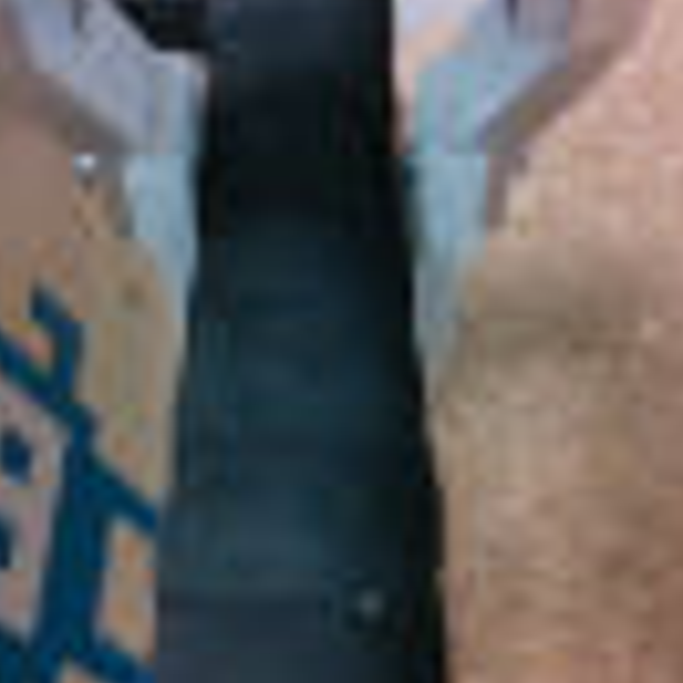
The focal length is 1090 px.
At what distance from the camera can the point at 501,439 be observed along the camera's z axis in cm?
28.5

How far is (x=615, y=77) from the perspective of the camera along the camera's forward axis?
33.8 centimetres

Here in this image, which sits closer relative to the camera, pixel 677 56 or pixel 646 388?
pixel 646 388

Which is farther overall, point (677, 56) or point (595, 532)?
point (677, 56)

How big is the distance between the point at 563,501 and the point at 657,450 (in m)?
0.026

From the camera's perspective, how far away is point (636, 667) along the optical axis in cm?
24.1

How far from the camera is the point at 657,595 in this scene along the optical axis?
247mm

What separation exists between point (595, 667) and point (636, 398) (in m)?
0.069

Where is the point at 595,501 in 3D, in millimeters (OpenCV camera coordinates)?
(62, 39, 266)

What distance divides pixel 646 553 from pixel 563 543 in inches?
0.77

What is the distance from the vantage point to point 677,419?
0.882ft

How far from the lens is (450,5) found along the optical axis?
1.181 ft

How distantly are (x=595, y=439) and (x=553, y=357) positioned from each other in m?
0.028

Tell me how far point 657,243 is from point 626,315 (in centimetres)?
2.5

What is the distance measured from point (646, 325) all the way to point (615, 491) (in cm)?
4.8

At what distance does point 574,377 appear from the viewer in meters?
0.287

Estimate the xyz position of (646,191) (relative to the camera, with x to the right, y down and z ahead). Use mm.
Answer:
(87, -43, 311)

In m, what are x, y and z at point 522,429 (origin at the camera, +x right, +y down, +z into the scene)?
(0.047, 0.023, 0.284)

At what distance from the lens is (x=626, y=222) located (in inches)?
12.11

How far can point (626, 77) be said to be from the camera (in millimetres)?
337
